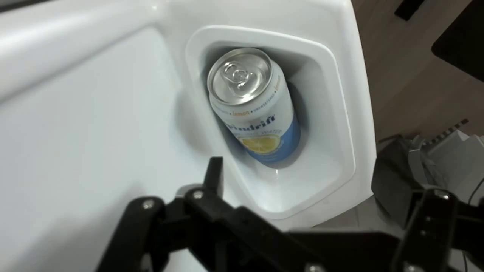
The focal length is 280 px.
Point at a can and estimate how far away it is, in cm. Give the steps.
Position in the image: (260, 117)
Edges: (218, 116), (290, 95)
Apparent size = √((290 − 218)² + (116 − 95)²) = 75 px
True size ≈ 6.7 cm
Depth = focal length × true size / apparent size = 280 × 6.7 / 75 = 25.0 cm
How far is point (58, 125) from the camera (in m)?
0.16
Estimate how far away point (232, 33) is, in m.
0.23
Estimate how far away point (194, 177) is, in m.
0.25
